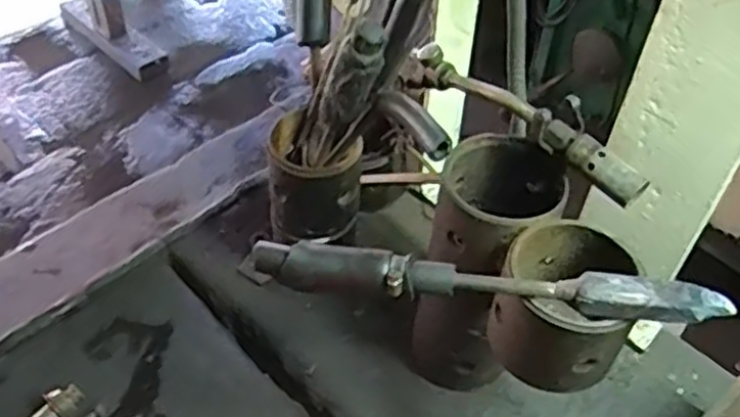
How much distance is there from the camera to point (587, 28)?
2.023m

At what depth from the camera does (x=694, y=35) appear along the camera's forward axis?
2.212ft

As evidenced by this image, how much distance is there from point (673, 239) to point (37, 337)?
2.162ft

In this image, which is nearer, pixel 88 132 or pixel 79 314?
pixel 79 314

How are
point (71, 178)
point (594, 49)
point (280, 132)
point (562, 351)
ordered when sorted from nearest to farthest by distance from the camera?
1. point (562, 351)
2. point (280, 132)
3. point (594, 49)
4. point (71, 178)

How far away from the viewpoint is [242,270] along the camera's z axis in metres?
0.734

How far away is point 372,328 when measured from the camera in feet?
2.278

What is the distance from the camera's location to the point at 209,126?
2626mm

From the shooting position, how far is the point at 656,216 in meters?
0.809

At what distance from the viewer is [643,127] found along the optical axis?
76.1cm

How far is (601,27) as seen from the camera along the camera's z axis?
2.009 m

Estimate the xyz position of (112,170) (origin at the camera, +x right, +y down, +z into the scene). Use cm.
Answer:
(-86.4, -12.9, 247.4)

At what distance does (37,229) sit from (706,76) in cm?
210.1

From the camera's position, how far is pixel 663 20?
2.261 feet

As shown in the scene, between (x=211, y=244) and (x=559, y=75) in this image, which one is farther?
(x=559, y=75)

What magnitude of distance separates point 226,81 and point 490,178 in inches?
93.92

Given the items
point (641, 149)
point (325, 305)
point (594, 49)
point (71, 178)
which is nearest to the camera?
point (325, 305)

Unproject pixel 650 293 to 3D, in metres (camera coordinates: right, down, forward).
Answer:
(0.163, 0.050, 0.429)

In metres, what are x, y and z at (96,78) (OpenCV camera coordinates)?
(-1.028, -0.490, 2.769)

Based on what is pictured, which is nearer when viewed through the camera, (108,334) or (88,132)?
(108,334)

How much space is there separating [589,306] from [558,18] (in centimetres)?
177.3

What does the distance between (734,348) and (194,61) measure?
7.067ft

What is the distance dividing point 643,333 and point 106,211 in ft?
5.285
